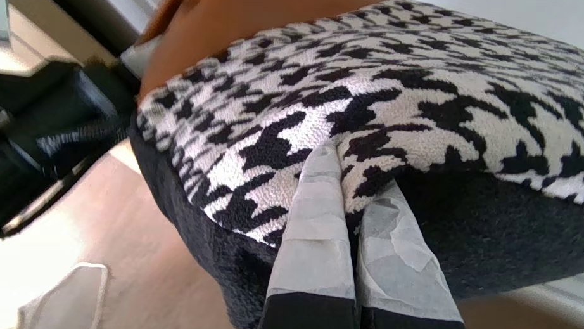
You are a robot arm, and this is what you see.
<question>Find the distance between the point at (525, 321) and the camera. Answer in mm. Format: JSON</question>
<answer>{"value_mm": 819}</answer>
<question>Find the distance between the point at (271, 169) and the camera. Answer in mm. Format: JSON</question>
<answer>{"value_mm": 147}</answer>
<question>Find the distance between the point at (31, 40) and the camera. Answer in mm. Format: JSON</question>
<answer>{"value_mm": 612}</answer>
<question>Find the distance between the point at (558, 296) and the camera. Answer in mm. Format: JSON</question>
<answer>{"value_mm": 771}</answer>
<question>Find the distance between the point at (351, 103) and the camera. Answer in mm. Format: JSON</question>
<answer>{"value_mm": 139}</answer>
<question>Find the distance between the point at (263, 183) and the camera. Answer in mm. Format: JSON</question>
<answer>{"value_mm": 146}</answer>
